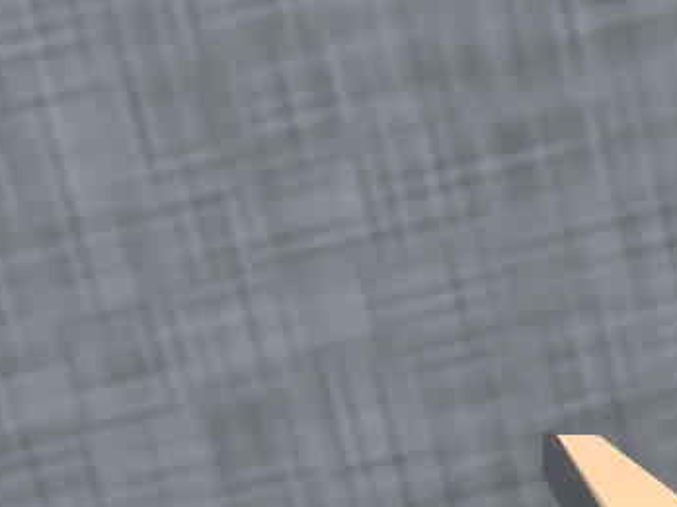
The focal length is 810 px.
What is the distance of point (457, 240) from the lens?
0.668ft

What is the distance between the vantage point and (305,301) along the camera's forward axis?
206 millimetres

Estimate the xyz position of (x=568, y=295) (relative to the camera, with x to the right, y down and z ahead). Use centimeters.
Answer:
(5.8, 1.0, 20.8)

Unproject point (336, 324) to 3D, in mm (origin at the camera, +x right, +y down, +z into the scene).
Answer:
(0, 18, 208)

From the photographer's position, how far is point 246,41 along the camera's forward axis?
19.2 cm

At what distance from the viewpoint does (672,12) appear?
0.632 feet

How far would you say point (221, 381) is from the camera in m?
0.210

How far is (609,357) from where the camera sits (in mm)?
211

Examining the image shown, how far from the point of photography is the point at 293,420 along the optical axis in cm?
21.3

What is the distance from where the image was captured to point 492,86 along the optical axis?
19.6 cm

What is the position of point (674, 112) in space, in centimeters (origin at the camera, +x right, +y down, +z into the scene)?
(8.3, -3.5, 19.8)

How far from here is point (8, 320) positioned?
205mm
